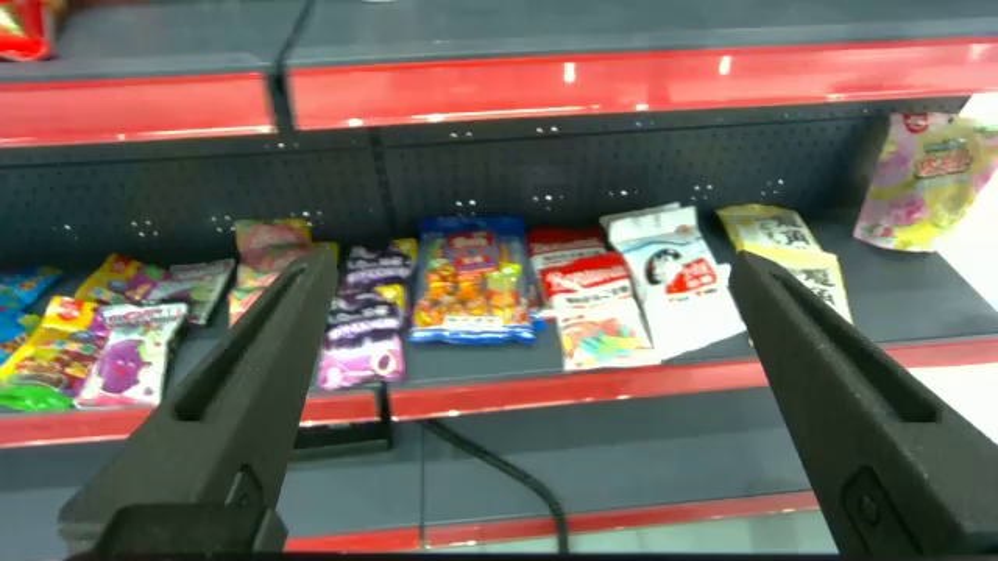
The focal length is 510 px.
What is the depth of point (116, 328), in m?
0.683
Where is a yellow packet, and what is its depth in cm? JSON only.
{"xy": [764, 226], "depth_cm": 82.6}
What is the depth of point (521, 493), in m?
0.954
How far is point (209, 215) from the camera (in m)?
0.780
